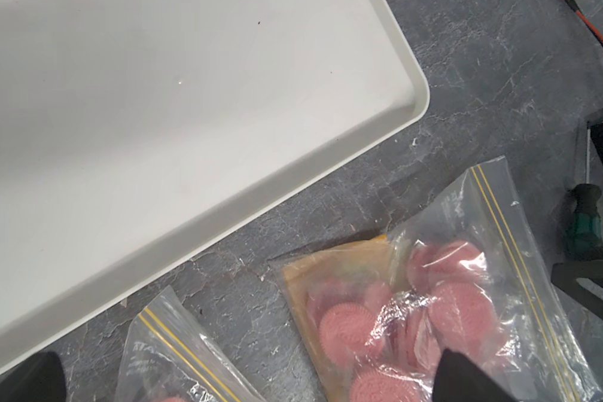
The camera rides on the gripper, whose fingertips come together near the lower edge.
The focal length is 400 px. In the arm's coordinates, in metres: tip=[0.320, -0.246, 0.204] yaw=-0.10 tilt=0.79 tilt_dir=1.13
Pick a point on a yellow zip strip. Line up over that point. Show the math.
Yellow zip strip: pixel (149, 311)
Going straight down, the gripper lands at: (160, 311)
Error right in the image ≈ -0.007 m
Error up in the image ≈ -0.001 m
Image right, in the arm's axes = (cos(yaw), sin(yaw)) = (cos(-0.10), sin(-0.10)) = (0.995, -0.100)
Image up, in the arm's axes = (-sin(yaw), cos(yaw)) = (0.100, 0.995)
Move = error right × image right + error up × image up = -0.007 × (0.995, -0.100) + (-0.001) × (0.100, 0.995) = (-0.007, 0.000) m
New position = tip + move = (0.320, -0.246) + (-0.007, 0.000) = (0.313, -0.246) m
Distance to move = √((-0.007)² + 0.000²) = 0.007 m
Already lined up (within 0.02 m)? 0.007 < 0.02, so yes
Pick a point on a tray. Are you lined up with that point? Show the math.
Tray: pixel (81, 97)
Going straight down, the gripper lands at: (160, 311)
Error right in the image ≈ -0.058 m
Error up in the image ≈ 0.130 m
Image right, in the arm's axes = (cos(yaw), sin(yaw)) = (cos(-0.10), sin(-0.10)) = (0.995, -0.100)
Image up, in the arm's axes = (-sin(yaw), cos(yaw)) = (0.100, 0.995)
Move = error right × image right + error up × image up = -0.058 × (0.995, -0.100) + 0.130 × (0.100, 0.995) = (-0.045, 0.135) m
New position = tip + move = (0.320, -0.246) + (-0.045, 0.135) = (0.275, -0.111) m
Distance to move = √((-0.045)² + 0.135²) = 0.142 m
Lined up (within 0.02 m)? 0.142 ≥ 0.02, so no
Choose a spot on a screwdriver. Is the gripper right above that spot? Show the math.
Screwdriver: pixel (583, 234)
Going straight down, the gripper lands at: (160, 311)
Error right in the image ≈ 0.398 m
Error up in the image ≈ 0.052 m
Image right, in the arm's axes = (cos(yaw), sin(yaw)) = (cos(-0.10), sin(-0.10)) = (0.995, -0.100)
Image up, in the arm's axes = (-sin(yaw), cos(yaw)) = (0.100, 0.995)
Move = error right × image right + error up × image up = 0.398 × (0.995, -0.100) + 0.052 × (0.100, 0.995) = (0.401, 0.012) m
New position = tip + move = (0.320, -0.246) + (0.401, 0.012) = (0.721, -0.234) m
Distance to move = √(0.401² + 0.012²) = 0.401 m
Lined up (within 0.02 m)? 0.401 ≥ 0.02, so no
